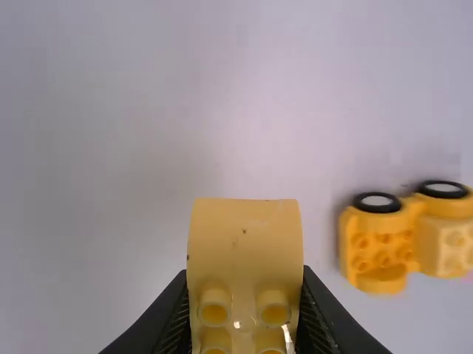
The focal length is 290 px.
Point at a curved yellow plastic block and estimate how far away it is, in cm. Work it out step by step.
Location: (245, 250)
Endpoints: (187, 276), (302, 276)
Size in the image = 302 - 187 = 115 px
True size: about 3.2 cm
Distance = focal length * true size / size in the image = 290 * 3.2 / 115 = 8.1 cm
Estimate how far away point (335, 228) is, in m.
0.193
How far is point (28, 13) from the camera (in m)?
0.131
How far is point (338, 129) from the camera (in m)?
0.175
